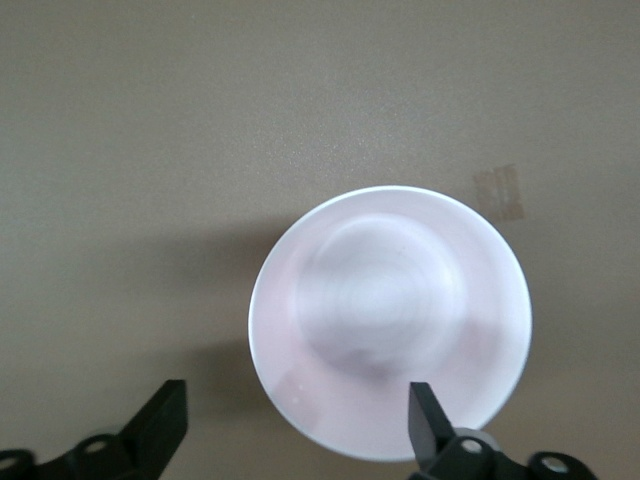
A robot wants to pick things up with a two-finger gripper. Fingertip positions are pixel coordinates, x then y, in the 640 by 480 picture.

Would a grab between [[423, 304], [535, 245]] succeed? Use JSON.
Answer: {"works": true}

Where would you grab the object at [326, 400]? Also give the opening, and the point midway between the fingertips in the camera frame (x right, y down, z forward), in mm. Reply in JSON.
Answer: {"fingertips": [[418, 268], [535, 285]], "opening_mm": 60, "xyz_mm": [78, 16, 195]}

